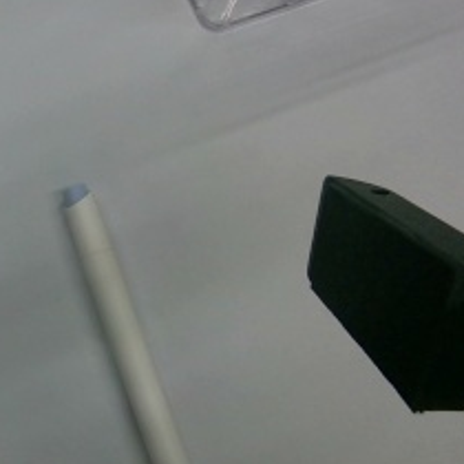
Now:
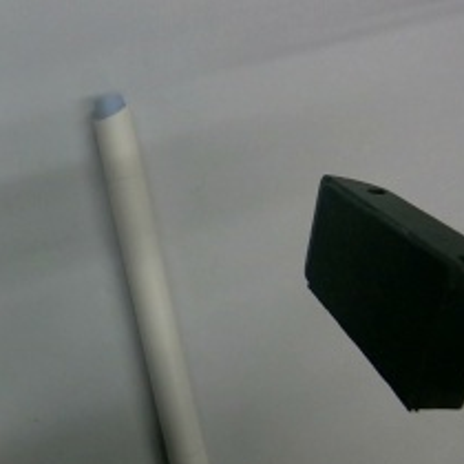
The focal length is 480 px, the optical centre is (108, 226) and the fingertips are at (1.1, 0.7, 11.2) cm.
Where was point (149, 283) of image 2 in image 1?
[128, 342]
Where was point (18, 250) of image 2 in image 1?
[7, 330]
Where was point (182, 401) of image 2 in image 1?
[168, 440]
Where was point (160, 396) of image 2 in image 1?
[152, 446]
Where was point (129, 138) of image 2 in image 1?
[95, 217]
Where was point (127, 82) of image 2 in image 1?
[90, 174]
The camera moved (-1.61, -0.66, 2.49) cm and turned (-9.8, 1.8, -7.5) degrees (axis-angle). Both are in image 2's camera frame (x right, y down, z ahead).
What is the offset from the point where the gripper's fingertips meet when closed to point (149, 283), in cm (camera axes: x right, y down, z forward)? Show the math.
In image 1: (128, 342)
Lens distortion: small
Corrected for the turn = (128, 342) rotated by (9.8, -1.8, 7.5) degrees = (103, 259)
Parallax in x = 103 - 149 = -46 px
Pixels from centre = 103 - 108 = -5 px
Depth = (focal length × move right - pixels from centre × move ahead) / parallax = (480 × (-1.61) - (-5) × 2.49) / (-46) = (-772.8 - (-12.45)) / (-46) = -760.35 / (-46) = 16.5 cm
Right of the camera = (x - centre x) × depth / focal length = (149 - 108) × 16.5 / 480 = 1.4 cm
Down from the camera = (y - centre y) × depth / focal length = (283 - 226) × 16.5 / 480 = 2.0 cm
From the fingertips = (right, down, depth) - fingertips = (1.4, 2.0, 16.5) - (1.1, 0.7, 11.2) = (0.3, 1.3, 5.3) cm
Would closing now pinch that exact spot? no
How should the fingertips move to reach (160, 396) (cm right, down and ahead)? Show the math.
In image 1: (152, 446)
Lens distortion: small
Corrected for the turn = (152, 446) rotated by (9.8, -1.8, 7.5) degrees = (113, 356)
Parallax in x = 113 - 160 = -47 px
Pixels from centre = 113 - 108 = 5 px
Depth = (focal length × move right - pixels from centre × move ahead) / parallax = (480 × (-1.61) - 5 × 2.49) / (-47) = (-772.8 - 12.45) / (-47) = -785.25 / (-47) = 16.7 cm
Right of the camera = (x - centre x) × depth / focal length = (160 - 108) × 16.7 / 480 = 1.8 cm
Down from the camera = (y - centre y) × depth / focal length = (396 - 226) × 16.7 / 480 = 5.9 cm
From the fingertips = (right, down, depth) - fingertips = (1.8, 5.9, 16.7) - (1.1, 0.7, 11.2) = (0.7, 5.2, 5.5) cm
Would closing now pinch that exact spot? no
